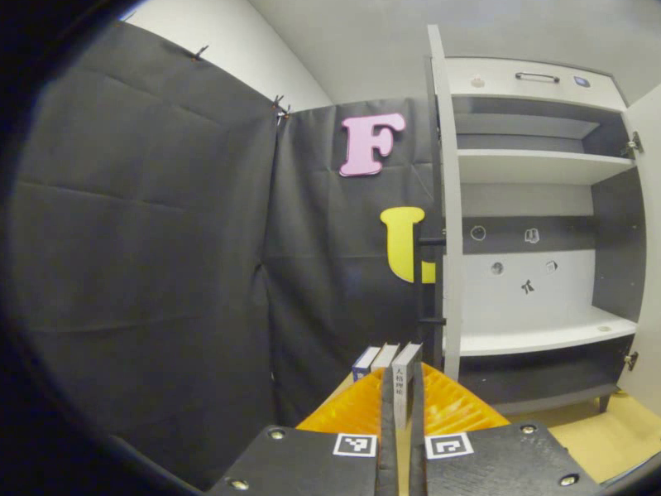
Estimate how far from the lens pixel (416, 187) is. Answer in cm. Roughly is fine. The camera is 86cm from pixel (416, 187).
Find the depth of pixel (237, 301). Answer in cm. Roughly is fine. Its depth is about 103cm.
In this image, is pixel (185, 184) over 39cm away from the camera? (yes/no) Yes.
In this photo, does pixel (225, 356) lie less than 160cm from the point the shot was taken from? (yes/no) Yes.
Ranking pixel (254, 273) and pixel (178, 182) by distance from the camera, which comes out farther? Pixel (254, 273) is the farther one.
Report the depth value at pixel (316, 209). Answer in cm. Roughly is fine. Estimated at 97cm.
